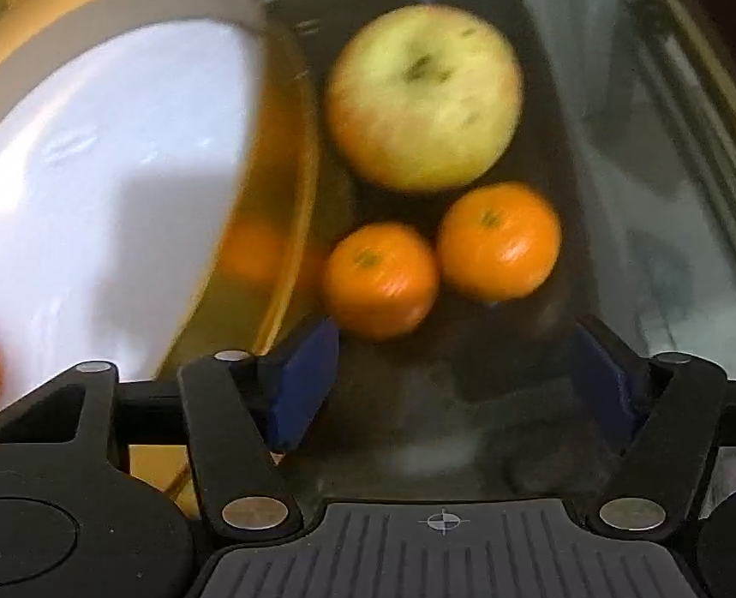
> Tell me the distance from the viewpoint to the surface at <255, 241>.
The depth is 0.217 m.
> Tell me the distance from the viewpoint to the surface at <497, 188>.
The depth is 0.237 m.
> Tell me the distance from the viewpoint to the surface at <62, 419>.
The depth is 0.086 m.
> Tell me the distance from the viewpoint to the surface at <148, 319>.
The depth is 0.311 m.
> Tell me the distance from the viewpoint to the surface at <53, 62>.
The depth is 0.384 m.
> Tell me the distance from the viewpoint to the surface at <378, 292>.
The depth is 0.240 m.
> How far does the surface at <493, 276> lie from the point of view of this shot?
I'd estimate 0.233 m.
